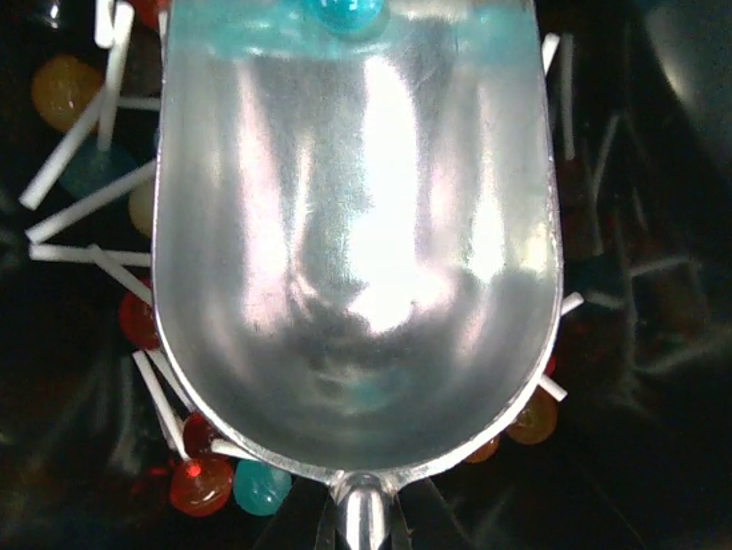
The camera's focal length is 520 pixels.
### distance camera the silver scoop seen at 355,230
8.9 cm

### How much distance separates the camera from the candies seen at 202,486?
12.2 cm

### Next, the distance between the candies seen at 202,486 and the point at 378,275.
7.4 cm

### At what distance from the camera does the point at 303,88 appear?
8.9 cm

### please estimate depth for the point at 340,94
9.0 cm

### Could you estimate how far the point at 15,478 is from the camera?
8.7 cm

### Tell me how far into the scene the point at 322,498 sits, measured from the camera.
7.2 cm

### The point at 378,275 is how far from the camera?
8.8 cm

